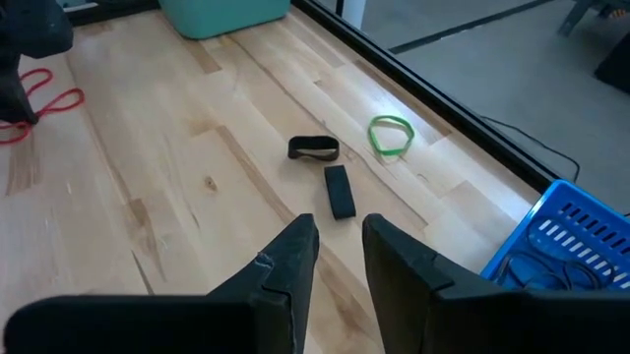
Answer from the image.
Quick check: the blue basket at (578, 230) or the teal basket at (202, 19), which is closer to the claw?
Answer: the blue basket
